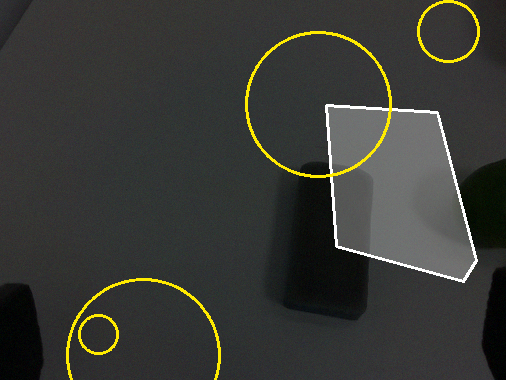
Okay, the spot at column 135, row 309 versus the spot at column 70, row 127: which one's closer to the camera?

The spot at column 135, row 309

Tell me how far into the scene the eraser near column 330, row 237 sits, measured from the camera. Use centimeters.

Approx. 32.5 cm

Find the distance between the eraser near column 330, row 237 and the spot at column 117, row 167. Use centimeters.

Approx. 15.4 cm

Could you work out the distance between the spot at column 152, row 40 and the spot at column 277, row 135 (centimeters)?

Approx. 13.7 cm

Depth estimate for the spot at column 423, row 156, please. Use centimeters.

Approx. 38.2 cm

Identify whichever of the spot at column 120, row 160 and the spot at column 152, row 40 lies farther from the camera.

The spot at column 152, row 40

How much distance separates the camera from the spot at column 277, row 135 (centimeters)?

Approx. 38.9 cm

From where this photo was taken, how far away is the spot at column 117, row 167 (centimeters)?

Approx. 37.0 cm

